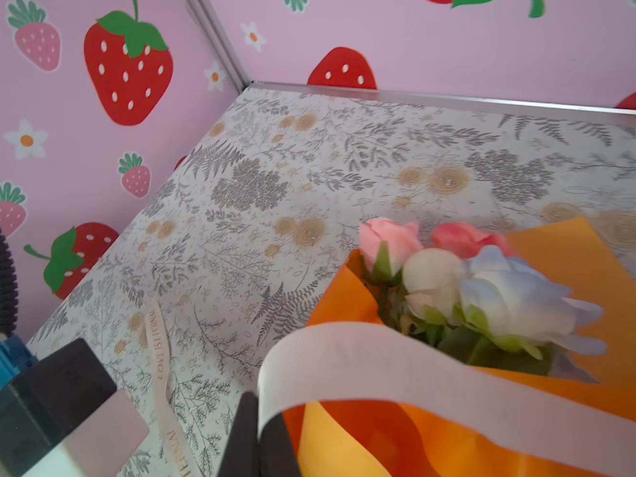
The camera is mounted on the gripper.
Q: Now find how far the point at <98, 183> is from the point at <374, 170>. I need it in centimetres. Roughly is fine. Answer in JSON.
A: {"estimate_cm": 53}
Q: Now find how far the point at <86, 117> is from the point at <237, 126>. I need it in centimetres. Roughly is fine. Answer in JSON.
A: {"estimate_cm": 28}
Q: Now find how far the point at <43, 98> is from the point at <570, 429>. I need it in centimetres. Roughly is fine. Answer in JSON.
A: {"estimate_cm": 72}
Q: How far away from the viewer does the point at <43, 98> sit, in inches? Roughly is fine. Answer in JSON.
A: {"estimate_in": 19}
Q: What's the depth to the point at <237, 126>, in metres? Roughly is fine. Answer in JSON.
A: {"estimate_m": 0.64}
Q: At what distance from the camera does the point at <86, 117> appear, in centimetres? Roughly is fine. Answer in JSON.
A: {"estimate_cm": 53}
